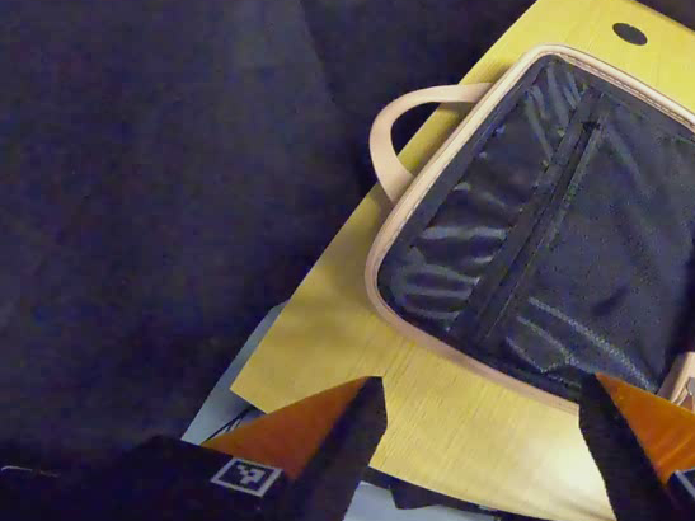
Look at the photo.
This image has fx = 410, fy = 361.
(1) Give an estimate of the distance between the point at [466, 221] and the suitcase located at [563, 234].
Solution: 7.7 cm.
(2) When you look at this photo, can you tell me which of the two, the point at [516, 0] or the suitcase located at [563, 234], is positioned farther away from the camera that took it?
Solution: The point at [516, 0].
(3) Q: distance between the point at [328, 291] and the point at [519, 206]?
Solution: 16.6 cm.
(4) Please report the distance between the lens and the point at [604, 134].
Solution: 28.9 cm.
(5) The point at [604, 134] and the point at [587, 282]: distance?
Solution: 15.4 cm.
